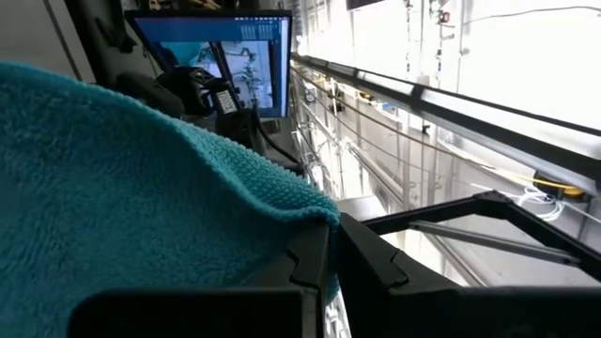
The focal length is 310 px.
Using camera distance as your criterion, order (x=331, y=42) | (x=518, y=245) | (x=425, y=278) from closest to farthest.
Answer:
(x=425, y=278)
(x=518, y=245)
(x=331, y=42)

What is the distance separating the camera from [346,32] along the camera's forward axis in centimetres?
394.2

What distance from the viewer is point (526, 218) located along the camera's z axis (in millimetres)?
643

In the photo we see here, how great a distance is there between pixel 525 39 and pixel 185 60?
2.014 m

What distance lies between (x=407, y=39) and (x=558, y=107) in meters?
1.575

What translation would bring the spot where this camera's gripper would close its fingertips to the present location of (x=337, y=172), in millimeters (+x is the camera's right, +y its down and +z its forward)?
(562, -16, 4967)

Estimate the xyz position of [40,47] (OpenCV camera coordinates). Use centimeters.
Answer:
(-176.3, -83.8, 202.2)

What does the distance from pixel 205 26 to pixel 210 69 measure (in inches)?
8.66

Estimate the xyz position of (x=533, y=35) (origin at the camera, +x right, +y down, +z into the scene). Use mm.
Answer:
(1376, -817, 1794)

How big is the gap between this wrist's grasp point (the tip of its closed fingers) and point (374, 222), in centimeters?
61.0

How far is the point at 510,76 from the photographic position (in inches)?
78.31

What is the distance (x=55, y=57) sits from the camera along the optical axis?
2.125 metres

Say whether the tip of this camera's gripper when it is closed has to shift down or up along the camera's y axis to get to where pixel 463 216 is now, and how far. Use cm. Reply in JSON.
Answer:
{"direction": "down", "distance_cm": 8.6}

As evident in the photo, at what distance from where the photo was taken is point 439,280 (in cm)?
6.0

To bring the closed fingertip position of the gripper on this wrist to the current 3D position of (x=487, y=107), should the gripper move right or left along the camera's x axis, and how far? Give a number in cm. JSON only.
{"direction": "right", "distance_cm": 90.8}

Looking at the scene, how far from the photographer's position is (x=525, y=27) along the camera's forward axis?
6.040ft

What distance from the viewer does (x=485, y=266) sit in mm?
2810

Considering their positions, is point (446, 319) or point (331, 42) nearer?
point (446, 319)

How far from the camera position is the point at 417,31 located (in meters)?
2.778

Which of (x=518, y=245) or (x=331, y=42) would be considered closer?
(x=518, y=245)

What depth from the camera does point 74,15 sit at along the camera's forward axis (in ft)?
2.444

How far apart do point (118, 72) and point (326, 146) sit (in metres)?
4.472

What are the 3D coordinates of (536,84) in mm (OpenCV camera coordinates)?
(1409, -526, 1815)

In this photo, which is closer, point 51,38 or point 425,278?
point 425,278

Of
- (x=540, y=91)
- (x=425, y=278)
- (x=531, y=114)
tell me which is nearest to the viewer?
(x=425, y=278)

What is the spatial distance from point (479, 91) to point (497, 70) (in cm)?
20.6

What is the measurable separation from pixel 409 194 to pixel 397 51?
5.476ft
